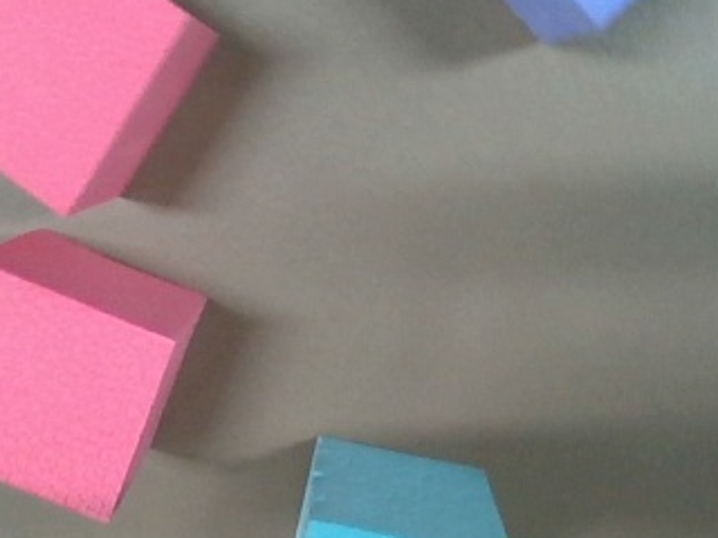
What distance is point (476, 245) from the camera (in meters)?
0.28

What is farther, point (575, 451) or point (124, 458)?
point (575, 451)

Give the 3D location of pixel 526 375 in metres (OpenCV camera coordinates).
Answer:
(0.055, 0.036, 0.293)

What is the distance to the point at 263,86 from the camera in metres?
0.28

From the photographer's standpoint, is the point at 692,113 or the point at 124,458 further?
the point at 692,113

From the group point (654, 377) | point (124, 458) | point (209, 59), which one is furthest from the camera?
point (654, 377)

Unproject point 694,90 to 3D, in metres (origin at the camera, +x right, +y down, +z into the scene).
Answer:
(0.101, -0.053, 0.278)

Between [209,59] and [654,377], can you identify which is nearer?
[209,59]

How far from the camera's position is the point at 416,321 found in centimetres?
28.9

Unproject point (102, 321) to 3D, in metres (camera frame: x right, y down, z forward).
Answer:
(-0.069, 0.014, 0.228)

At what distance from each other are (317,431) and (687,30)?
0.17m

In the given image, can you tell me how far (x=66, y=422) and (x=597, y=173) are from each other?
0.18 metres

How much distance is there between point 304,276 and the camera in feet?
0.94

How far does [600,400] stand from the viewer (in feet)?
0.97

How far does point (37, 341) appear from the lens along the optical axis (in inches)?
8.99

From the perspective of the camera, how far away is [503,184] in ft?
0.92

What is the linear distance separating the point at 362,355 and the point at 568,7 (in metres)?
0.12

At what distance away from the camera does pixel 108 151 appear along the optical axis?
223 millimetres

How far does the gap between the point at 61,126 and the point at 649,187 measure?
17.7 centimetres

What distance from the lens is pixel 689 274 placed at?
28.8 cm

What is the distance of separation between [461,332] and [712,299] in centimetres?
8.1

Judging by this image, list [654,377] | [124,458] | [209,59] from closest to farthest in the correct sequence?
1. [124,458]
2. [209,59]
3. [654,377]

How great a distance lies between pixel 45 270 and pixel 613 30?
182 mm
